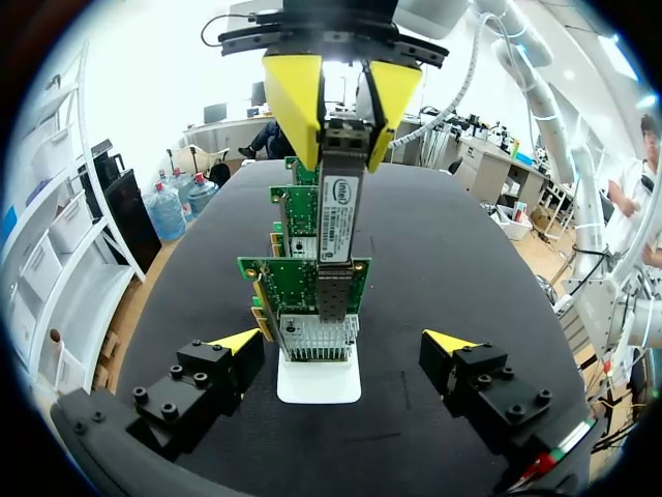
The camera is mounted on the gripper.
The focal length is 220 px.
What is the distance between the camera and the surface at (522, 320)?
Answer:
9.4 inches.
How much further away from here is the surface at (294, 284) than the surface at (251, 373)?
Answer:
It's 1.0 inches farther away.
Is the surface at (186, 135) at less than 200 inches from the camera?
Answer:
Yes
